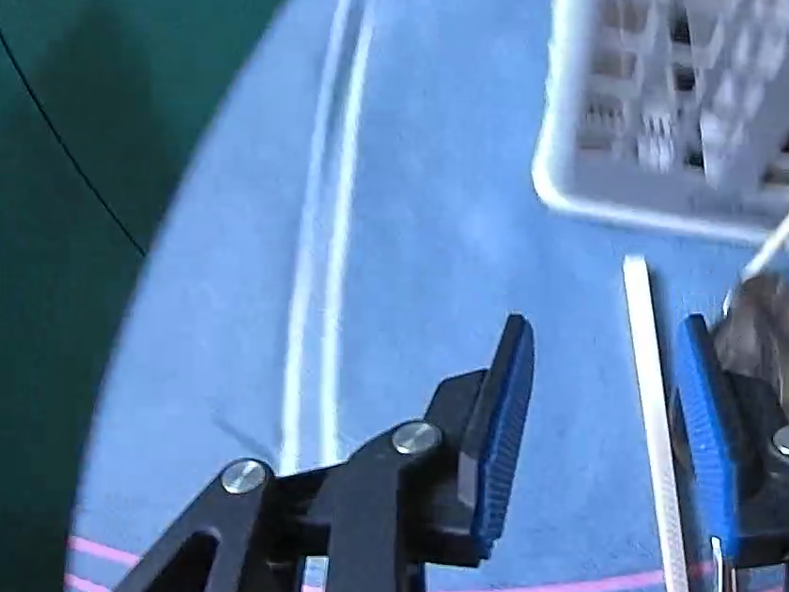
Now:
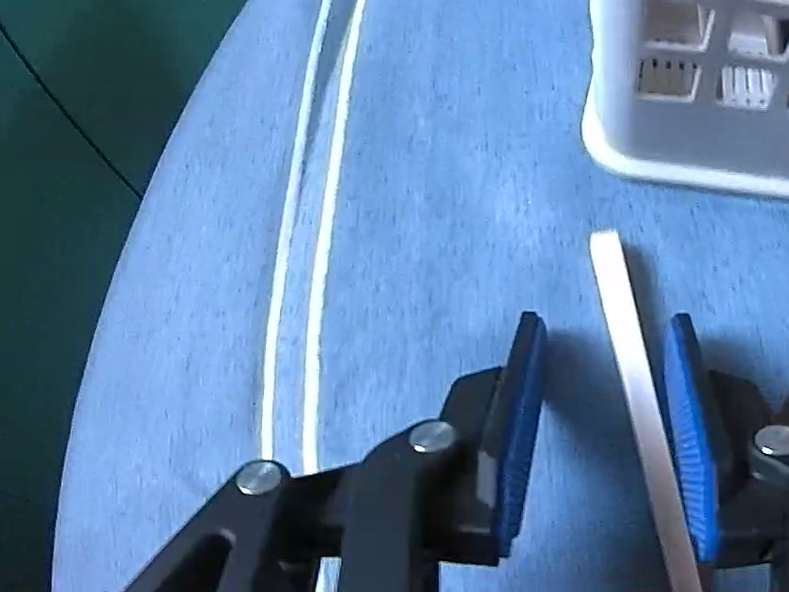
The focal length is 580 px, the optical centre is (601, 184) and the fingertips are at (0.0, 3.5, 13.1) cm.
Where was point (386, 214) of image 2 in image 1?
[388, 229]
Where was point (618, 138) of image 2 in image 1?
[562, 185]
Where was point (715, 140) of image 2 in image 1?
[632, 188]
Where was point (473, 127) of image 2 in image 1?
[452, 167]
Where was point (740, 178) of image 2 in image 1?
[649, 216]
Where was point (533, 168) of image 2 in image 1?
[498, 204]
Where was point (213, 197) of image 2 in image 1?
[241, 209]
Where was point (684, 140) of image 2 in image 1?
[610, 188]
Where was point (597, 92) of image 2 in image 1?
[547, 149]
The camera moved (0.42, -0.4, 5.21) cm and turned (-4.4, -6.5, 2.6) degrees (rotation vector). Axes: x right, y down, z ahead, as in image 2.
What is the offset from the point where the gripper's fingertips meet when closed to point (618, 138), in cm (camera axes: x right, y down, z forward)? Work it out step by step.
In image 1: (562, 185)
Lens distortion: small
With the camera's turn undone = (562, 185) rotated by (4.4, 6.5, -2.6) degrees = (627, 141)
Shift in x = 627 - 618 = 9 px, too small to triangulate
Depth ≈ 14.4 cm
Right of the camera = (x - centre x) · depth / focal length = (618 - 601) · 14.4 / 580 = 0.4 cm
Down from the camera = (y - centre y) · depth / focal length = (138 - 184) · 14.4 / 580 = -1.1 cm
Offset = (right, down, depth) - fingertips = (0.4, -1.1, 14.4) - (0.0, 3.5, 13.1) = (0.4, -4.6, 1.3) cm
Between the fingers? no
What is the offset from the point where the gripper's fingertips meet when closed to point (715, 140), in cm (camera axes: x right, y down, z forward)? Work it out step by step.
In image 1: (632, 188)
Lens distortion: too large to triangulate
Depth ≈ 13.9 cm
Right of the camera = (x - centre x) · depth / focal length = (715 - 601) · 13.9 / 580 = 2.7 cm
Down from the camera = (y - centre y) · depth / focal length = (140 - 184) · 13.9 / 580 = -1.1 cm
Offset = (right, down, depth) - fingertips = (2.7, -1.1, 13.9) - (0.0, 3.5, 13.1) = (2.7, -4.6, 0.8) cm
Between the fingers? no
